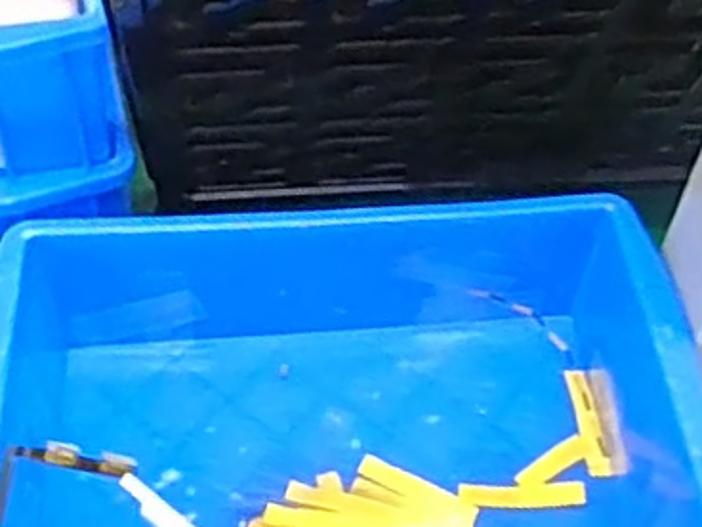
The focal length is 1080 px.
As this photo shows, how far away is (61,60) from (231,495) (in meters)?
0.141

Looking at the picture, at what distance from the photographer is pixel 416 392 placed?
0.366 metres

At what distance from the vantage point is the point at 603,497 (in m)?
0.341

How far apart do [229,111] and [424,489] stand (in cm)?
13.7

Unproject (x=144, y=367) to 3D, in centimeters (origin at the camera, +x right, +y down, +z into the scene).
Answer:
(-6.9, 3.4, 37.2)

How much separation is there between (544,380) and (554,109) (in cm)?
9.4

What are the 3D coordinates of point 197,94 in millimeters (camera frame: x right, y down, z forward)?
(-48, -54, 343)

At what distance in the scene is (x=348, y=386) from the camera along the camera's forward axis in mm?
368

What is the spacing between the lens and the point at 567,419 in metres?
0.358

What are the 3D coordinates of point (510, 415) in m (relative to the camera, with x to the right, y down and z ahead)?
(0.054, 0.050, 0.360)

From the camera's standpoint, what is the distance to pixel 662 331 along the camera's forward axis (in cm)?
31.2

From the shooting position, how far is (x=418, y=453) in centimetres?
35.2

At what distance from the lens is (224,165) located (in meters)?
0.409

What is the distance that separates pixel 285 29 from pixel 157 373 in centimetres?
12.8

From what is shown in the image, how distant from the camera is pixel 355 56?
1.081ft

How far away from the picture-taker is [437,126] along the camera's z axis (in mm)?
379
